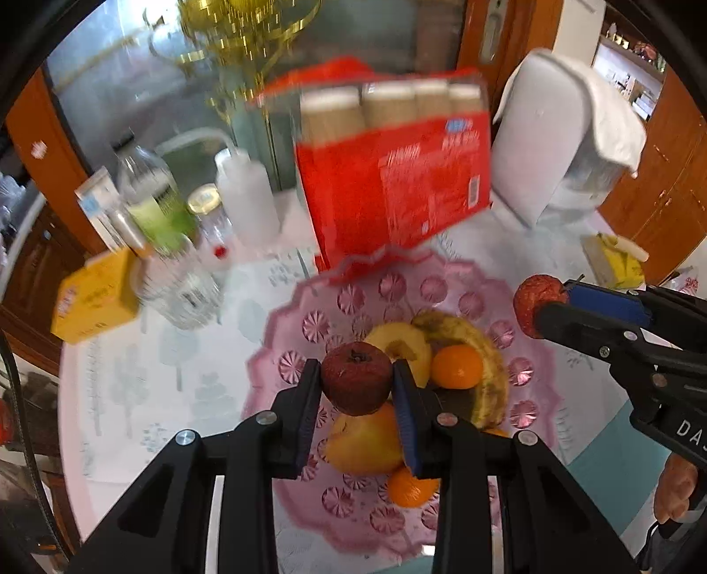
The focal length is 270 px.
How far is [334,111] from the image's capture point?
0.635 ft

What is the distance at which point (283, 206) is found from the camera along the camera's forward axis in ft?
1.26

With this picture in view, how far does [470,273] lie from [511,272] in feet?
0.44

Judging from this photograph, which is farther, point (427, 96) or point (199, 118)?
point (199, 118)

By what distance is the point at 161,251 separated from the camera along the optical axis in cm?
30.0

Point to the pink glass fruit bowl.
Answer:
(366, 292)

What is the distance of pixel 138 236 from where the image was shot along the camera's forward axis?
0.948 ft

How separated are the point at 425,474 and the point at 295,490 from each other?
0.484ft

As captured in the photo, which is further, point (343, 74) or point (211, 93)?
point (211, 93)

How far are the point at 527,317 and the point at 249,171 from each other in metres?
0.29

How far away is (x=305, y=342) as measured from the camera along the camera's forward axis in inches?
9.41

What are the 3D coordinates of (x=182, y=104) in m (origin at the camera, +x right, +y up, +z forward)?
(-0.237, 0.273, 0.251)

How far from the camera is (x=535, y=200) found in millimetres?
328

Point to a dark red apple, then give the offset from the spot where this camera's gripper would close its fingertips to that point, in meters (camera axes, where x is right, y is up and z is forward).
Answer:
[356, 377], offset (0.002, 0.004, -0.026)

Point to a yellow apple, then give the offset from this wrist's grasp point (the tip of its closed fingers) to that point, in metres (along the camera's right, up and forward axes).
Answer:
(400, 346), offset (0.041, -0.005, 0.092)

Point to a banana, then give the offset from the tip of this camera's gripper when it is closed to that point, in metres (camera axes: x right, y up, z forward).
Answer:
[495,371], offset (0.130, -0.031, 0.085)

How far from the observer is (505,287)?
240 mm

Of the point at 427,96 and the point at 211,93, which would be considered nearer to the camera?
the point at 427,96

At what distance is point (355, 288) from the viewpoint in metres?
0.26

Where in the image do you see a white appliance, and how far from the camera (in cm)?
(557, 146), 24.2 cm

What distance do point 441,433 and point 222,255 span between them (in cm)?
34.8

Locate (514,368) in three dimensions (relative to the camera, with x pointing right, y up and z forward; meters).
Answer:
(0.162, -0.068, 0.230)
